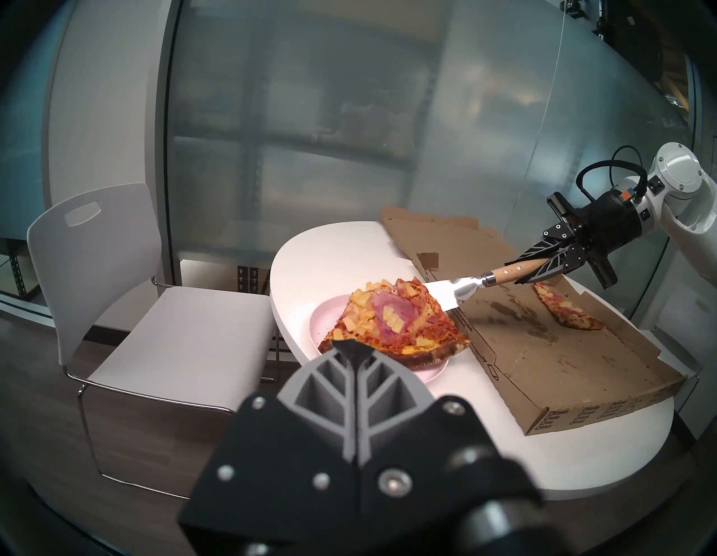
### Say which is more distant from the camera: the plate @ (x=325, y=318) or the smaller slice @ (x=566, y=310).
the smaller slice

### What's the depth to point (x=566, y=283)?
26.3 in

### How far back from the lens is point (x=330, y=88)?
33.0 in

### Estimate the distance from the camera to point (x=582, y=145).
38.3 in

### How far does point (x=582, y=145) sit from the plate @ (x=325, y=318)?
51.5 in

